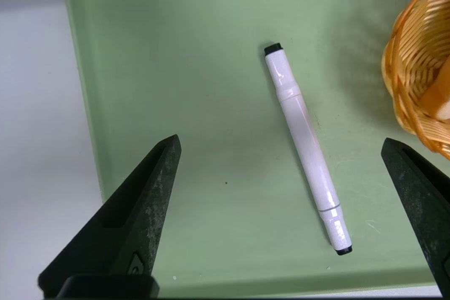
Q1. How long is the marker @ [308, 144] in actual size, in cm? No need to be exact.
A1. Approximately 15 cm

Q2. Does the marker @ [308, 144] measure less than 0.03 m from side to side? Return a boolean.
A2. True

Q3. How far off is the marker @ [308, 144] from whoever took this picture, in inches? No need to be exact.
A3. Approximately 7 in

